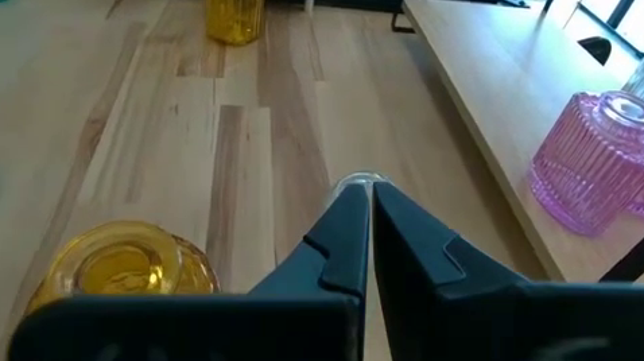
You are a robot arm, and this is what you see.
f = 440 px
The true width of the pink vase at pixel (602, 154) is 6.0cm.
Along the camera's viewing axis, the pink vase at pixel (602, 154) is 25.1cm out.
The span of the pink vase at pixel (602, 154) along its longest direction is 8.7cm.
